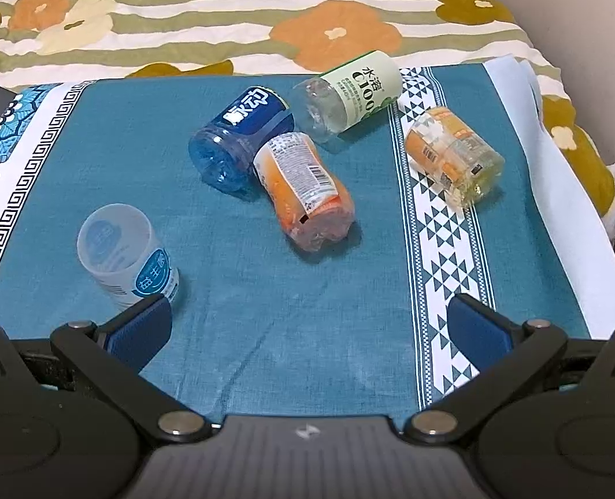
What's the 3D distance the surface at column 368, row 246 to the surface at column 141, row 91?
339 millimetres

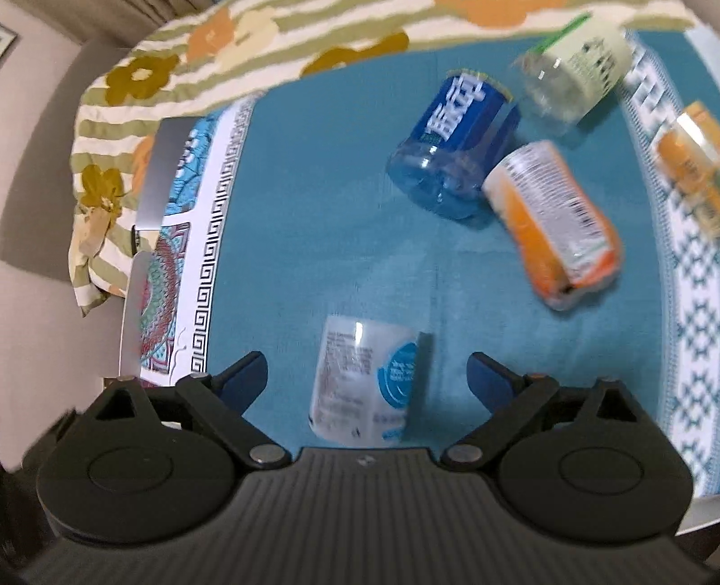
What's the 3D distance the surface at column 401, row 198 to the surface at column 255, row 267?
145 millimetres

